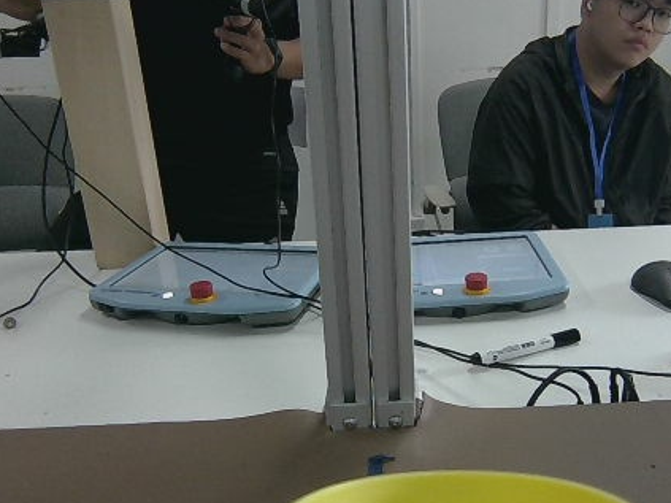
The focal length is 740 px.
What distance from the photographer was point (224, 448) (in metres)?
0.533

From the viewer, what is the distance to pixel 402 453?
0.506 meters

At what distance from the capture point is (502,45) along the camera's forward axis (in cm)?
236.0

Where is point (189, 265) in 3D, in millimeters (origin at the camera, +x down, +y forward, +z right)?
(21, 1099, -211)

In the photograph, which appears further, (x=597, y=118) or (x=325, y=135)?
(x=597, y=118)

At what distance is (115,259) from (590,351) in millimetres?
741

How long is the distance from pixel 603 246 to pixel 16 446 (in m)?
0.901

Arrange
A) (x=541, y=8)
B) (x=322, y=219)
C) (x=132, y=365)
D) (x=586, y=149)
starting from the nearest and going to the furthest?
(x=322, y=219) → (x=132, y=365) → (x=586, y=149) → (x=541, y=8)

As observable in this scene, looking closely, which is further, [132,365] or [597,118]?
[597,118]

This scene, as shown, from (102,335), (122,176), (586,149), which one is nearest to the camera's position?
(102,335)

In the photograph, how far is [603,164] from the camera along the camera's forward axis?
5.208 ft

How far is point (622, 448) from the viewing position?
19.40 inches

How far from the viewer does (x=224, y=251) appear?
1.148 m

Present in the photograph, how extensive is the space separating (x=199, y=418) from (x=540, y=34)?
6.438 ft

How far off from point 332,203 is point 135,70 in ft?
2.537

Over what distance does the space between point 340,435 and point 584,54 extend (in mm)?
1279

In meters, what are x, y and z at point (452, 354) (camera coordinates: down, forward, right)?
(0.119, 0.837, 0.135)

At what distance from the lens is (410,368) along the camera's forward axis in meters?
0.515

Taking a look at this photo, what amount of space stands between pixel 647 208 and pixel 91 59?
1180mm

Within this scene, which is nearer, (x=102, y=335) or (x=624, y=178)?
(x=102, y=335)

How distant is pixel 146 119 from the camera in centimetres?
118.8

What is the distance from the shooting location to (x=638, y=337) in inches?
33.85

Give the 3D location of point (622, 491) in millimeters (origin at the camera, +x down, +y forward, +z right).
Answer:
(153, 452, 183)
